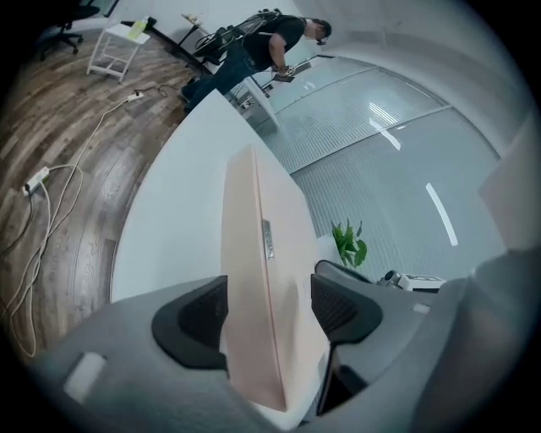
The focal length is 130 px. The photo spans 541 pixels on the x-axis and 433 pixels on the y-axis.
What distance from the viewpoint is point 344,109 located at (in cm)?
85.9

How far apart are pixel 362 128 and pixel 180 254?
1215 millimetres

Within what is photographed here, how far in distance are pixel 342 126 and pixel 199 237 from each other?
47.80 inches

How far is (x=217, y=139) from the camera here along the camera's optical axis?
21.3 cm

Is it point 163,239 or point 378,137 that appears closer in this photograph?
point 163,239

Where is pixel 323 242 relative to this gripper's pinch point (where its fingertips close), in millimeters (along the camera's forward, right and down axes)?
(297, 172, 37)

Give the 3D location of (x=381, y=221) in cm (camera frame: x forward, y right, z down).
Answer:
(54.3, 58.5, 2.9)

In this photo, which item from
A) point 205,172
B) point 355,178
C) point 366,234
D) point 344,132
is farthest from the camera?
point 344,132

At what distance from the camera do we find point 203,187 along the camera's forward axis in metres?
0.153

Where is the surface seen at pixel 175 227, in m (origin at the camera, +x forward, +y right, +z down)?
(0.107, -0.091, 0.012)

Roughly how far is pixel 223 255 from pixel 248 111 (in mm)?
1507

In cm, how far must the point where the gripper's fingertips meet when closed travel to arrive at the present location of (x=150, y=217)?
12.6

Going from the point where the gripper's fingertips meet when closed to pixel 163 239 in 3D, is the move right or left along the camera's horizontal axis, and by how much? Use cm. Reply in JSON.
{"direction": "left", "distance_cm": 10.3}

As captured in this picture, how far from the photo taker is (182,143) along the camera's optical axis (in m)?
0.141

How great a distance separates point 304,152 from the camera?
94.9cm

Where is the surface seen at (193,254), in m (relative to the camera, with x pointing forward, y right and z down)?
(0.114, -0.076, 0.039)

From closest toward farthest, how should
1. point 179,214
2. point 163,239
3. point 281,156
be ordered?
point 163,239, point 179,214, point 281,156

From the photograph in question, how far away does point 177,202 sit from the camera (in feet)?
0.383

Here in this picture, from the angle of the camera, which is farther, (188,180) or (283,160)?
(283,160)

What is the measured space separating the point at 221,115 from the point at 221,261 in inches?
12.87

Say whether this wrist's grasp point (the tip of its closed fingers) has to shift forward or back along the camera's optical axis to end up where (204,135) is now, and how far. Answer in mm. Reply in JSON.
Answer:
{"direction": "forward", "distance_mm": 74}

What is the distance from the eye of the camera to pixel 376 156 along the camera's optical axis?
2.070 feet

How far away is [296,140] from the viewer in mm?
1048

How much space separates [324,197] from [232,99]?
2.121 metres

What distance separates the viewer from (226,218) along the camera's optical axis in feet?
0.526

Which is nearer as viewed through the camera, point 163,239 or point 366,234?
point 163,239

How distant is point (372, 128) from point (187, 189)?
1.183 meters
